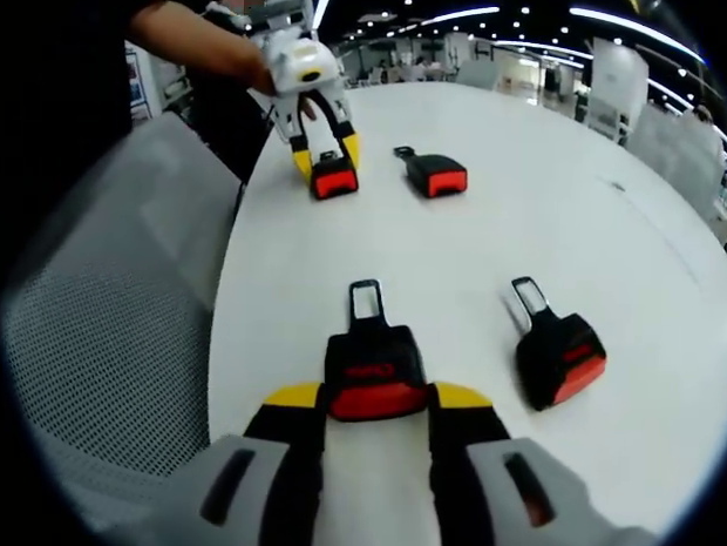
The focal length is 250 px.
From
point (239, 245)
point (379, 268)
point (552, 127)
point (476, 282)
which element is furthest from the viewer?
point (552, 127)

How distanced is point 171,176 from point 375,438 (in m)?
0.337

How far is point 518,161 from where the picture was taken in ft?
0.986

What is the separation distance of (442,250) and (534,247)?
87mm

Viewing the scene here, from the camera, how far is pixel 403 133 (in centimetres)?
41.5

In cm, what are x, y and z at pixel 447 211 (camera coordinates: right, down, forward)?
(8.1, -5.9, 22.6)

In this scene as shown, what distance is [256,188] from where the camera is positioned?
1.089 feet

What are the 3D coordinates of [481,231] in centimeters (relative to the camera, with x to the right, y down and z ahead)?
(10.4, -3.7, 20.0)

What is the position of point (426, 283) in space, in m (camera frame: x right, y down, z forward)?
(0.044, 0.007, 0.171)

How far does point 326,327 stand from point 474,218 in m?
0.164

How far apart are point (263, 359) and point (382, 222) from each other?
0.155 m

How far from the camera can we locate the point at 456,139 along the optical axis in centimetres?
37.5

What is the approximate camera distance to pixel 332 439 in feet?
0.358

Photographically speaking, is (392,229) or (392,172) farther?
(392,172)

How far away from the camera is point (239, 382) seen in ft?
0.447

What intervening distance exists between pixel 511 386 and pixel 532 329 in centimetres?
3.5

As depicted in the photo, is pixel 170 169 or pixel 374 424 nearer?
pixel 374 424

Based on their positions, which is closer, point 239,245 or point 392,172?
point 239,245

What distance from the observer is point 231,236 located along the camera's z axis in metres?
0.254

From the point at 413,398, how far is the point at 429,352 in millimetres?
39

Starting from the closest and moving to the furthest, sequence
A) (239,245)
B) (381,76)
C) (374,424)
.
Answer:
(374,424) → (239,245) → (381,76)

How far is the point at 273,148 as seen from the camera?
1.555ft

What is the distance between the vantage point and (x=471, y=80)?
3.725ft
